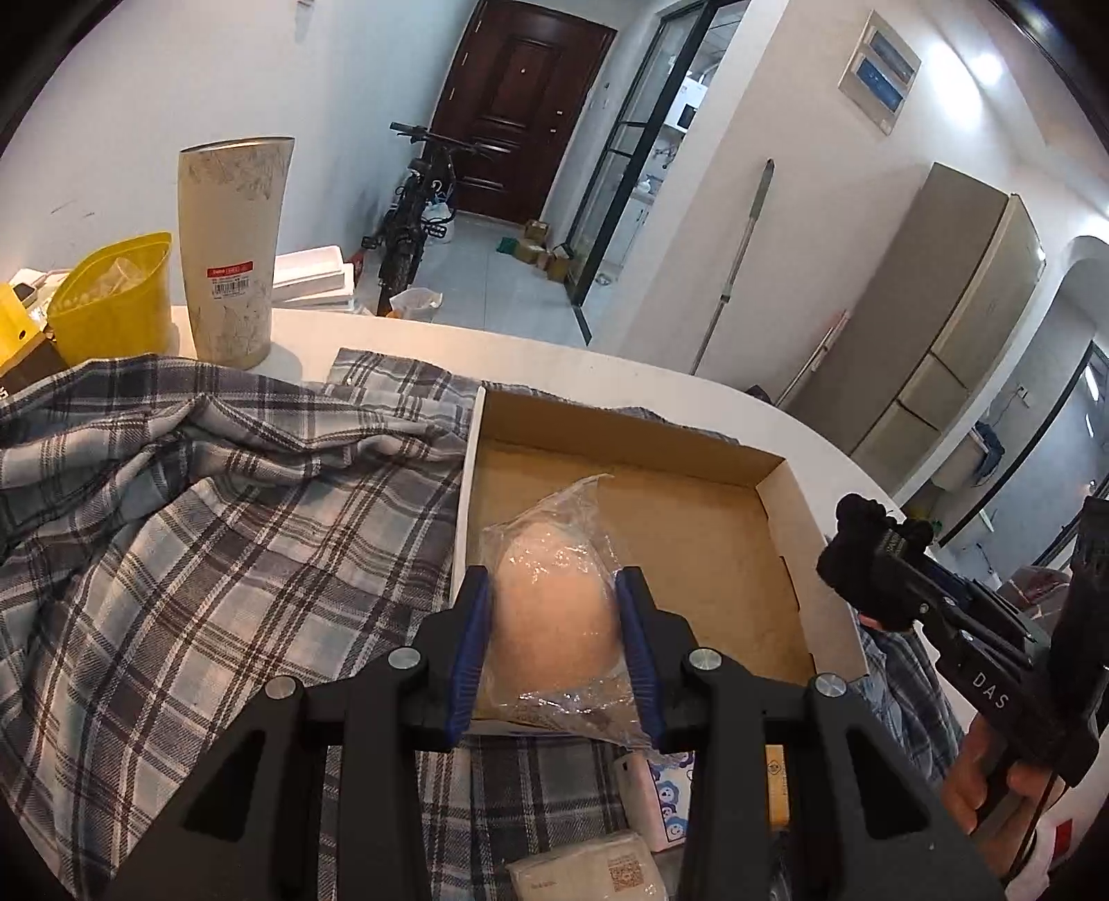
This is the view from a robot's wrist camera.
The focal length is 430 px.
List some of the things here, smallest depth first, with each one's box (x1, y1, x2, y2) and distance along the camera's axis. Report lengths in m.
- small patterned box: [613, 752, 694, 852], 0.132 m
- open cardboard box: [453, 388, 867, 684], 0.280 m
- white plastic box: [272, 245, 344, 303], 0.960 m
- black bicycle: [363, 122, 487, 316], 1.474 m
- gray cabinet: [604, 197, 651, 266], 2.212 m

